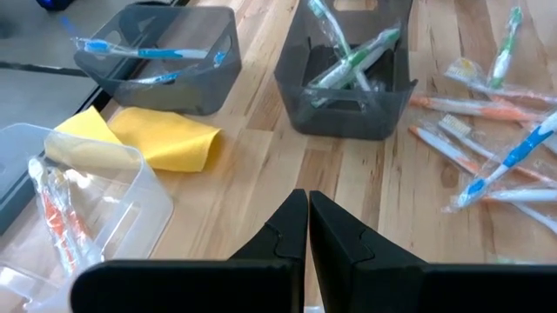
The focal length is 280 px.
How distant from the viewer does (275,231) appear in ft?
0.234

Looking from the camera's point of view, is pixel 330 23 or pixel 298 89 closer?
pixel 298 89

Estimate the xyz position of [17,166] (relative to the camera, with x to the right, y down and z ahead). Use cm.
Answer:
(-30.6, 0.9, 32.5)

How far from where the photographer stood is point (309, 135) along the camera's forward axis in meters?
0.344

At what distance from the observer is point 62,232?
0.283 m

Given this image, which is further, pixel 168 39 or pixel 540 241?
pixel 168 39

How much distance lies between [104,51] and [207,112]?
16.5cm

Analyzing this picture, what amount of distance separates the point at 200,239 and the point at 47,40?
300.8 centimetres

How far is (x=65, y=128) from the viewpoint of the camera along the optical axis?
35.1 centimetres

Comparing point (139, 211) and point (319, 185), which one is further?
point (319, 185)

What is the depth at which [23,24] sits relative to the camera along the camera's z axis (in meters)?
2.561

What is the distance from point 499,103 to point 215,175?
338 mm

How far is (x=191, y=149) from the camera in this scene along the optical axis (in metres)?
0.313

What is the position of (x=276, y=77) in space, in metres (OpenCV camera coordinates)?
(-0.004, -0.084, 0.292)

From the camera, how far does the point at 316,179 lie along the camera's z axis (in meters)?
0.308

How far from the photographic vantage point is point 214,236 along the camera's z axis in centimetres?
28.7

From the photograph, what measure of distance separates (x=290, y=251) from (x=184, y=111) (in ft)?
1.200

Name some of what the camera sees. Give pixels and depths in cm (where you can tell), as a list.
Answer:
- clear bin (97, 209)
- yellow folded cloth (166, 140)
- dark bin (166, 56): 41.0 cm
